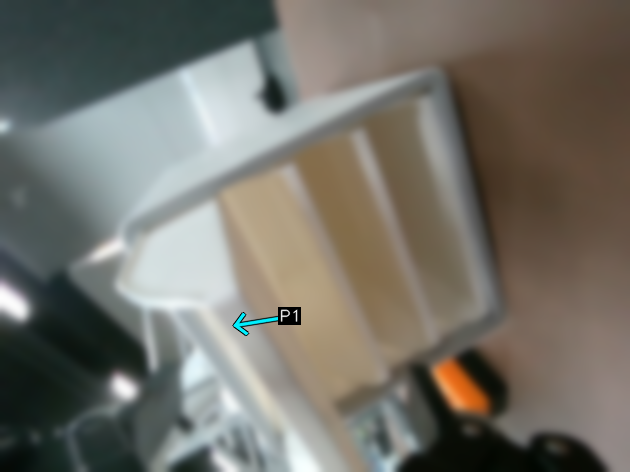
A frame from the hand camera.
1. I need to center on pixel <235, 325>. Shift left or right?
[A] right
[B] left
B
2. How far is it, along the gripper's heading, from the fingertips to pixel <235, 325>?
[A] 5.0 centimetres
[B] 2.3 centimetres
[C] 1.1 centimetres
C
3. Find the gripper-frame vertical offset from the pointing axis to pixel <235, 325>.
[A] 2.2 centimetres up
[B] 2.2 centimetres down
A
